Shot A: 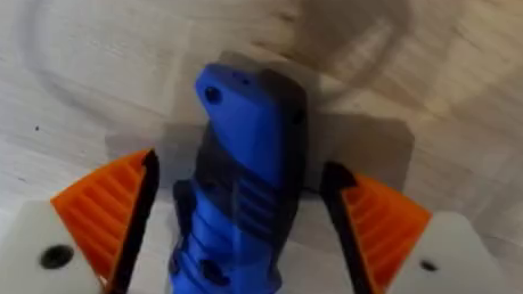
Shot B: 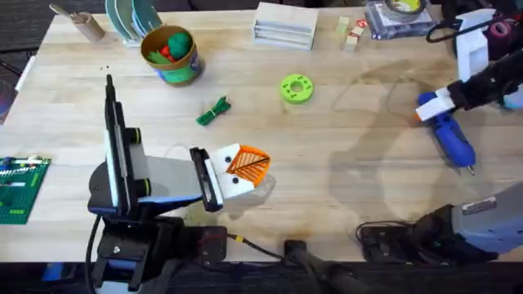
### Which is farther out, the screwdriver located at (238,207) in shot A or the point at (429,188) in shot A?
point at (429,188) in shot A

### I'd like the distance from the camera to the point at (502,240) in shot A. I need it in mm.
220

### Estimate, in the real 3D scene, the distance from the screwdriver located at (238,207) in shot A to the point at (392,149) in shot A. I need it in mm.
77

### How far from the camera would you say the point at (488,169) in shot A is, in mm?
199

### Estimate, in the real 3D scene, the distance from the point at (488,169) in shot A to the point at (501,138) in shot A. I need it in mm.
16

